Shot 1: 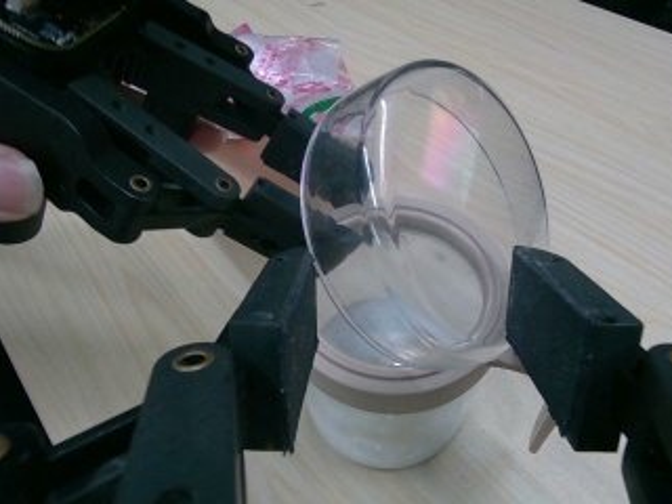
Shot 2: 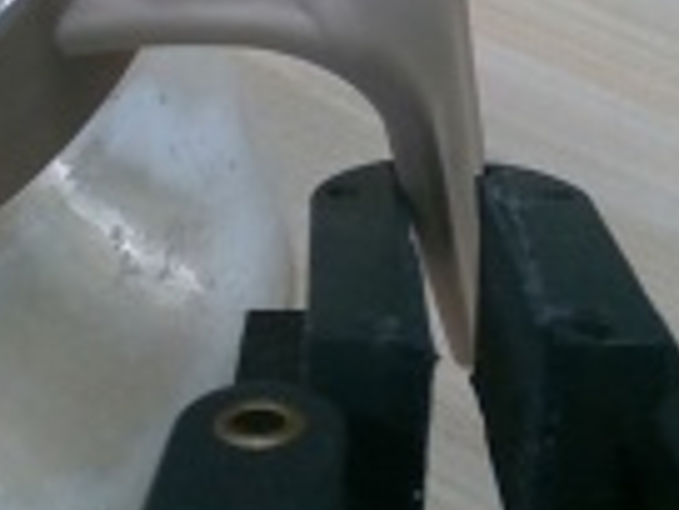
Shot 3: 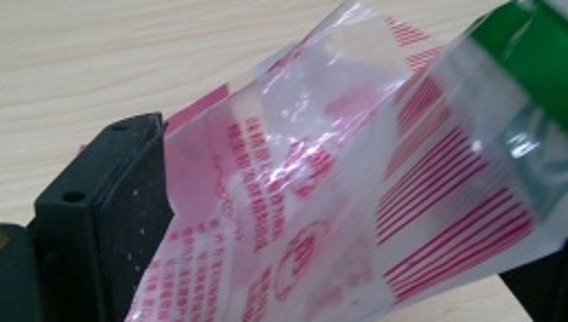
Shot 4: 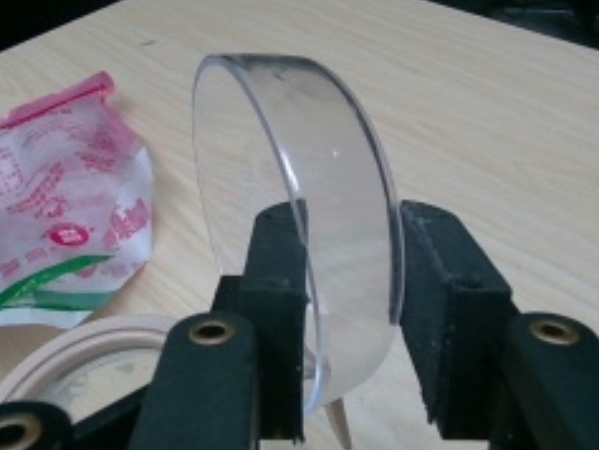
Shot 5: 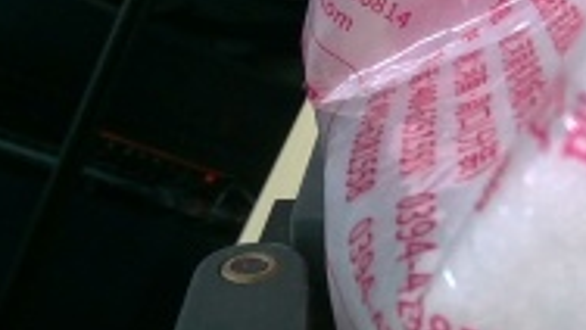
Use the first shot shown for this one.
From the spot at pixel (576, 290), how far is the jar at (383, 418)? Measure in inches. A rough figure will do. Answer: 4
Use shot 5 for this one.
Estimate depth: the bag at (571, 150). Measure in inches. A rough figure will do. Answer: 2
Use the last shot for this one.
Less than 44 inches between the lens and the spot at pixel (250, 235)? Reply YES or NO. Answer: YES.
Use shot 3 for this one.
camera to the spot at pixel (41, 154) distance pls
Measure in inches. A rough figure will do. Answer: 10
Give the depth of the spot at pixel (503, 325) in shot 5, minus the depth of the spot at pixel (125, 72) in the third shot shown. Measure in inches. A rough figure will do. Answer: -9
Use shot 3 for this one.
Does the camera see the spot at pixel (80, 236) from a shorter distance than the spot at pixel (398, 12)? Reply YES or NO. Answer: YES.
